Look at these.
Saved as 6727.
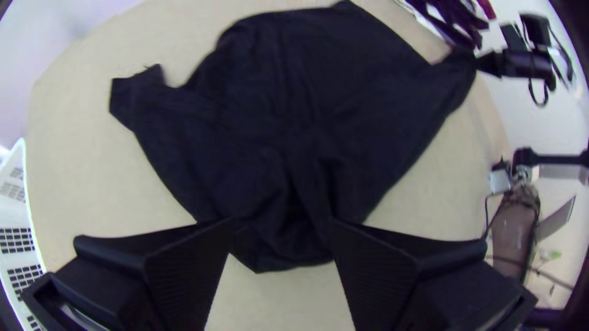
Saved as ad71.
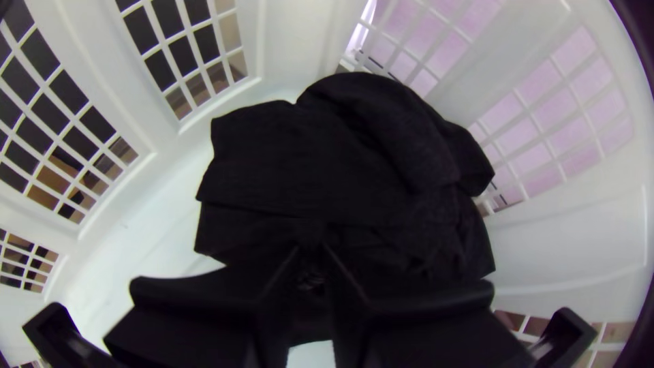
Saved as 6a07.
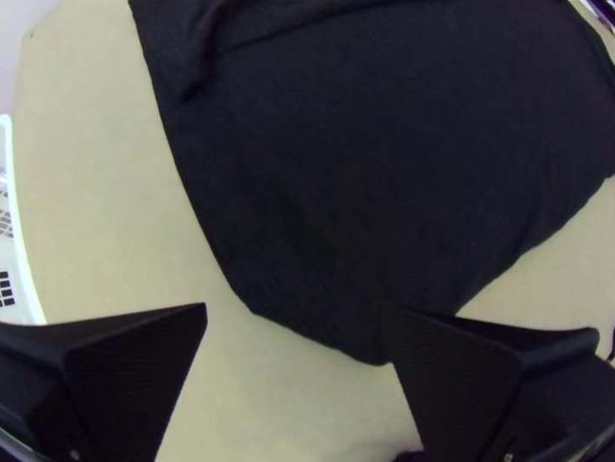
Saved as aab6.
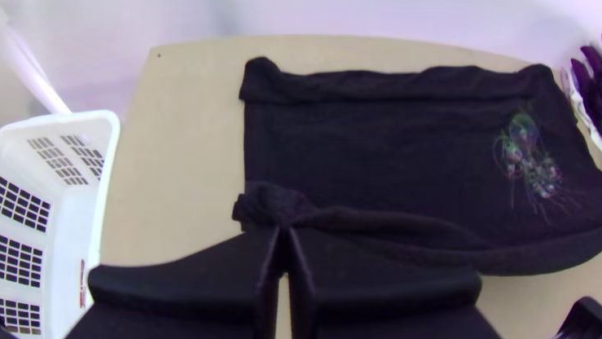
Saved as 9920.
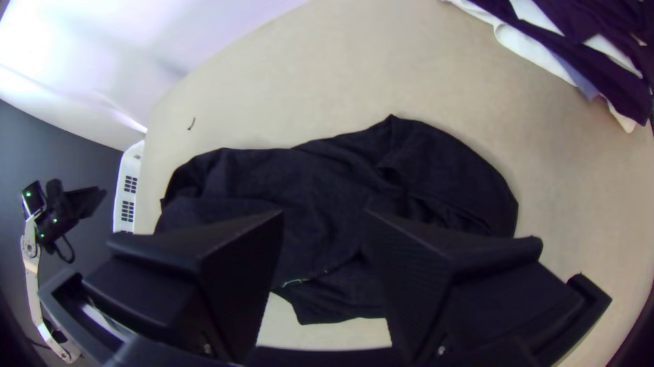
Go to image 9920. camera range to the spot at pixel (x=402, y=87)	245 mm
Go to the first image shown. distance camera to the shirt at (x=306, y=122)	253 mm
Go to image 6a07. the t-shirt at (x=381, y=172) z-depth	206 mm
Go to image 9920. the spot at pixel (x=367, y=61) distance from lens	276 mm
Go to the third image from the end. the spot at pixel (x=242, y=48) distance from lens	208 mm
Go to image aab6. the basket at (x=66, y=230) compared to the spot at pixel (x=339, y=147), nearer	the spot at pixel (x=339, y=147)
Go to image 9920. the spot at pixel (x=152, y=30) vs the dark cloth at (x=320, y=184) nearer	the dark cloth at (x=320, y=184)
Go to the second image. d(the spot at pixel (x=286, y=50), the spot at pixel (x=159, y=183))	173 mm
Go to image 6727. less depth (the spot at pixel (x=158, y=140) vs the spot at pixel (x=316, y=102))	the spot at pixel (x=158, y=140)
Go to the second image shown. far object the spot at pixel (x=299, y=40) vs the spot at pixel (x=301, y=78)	the spot at pixel (x=301, y=78)
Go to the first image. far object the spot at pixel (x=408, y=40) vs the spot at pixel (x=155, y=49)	the spot at pixel (x=408, y=40)
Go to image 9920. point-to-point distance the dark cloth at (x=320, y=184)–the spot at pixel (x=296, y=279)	109 mm
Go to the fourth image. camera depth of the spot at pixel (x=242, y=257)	64 mm
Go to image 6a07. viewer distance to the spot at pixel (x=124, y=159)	201 mm
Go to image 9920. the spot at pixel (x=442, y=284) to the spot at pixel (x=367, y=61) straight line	278 mm
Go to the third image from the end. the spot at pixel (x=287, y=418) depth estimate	194 mm
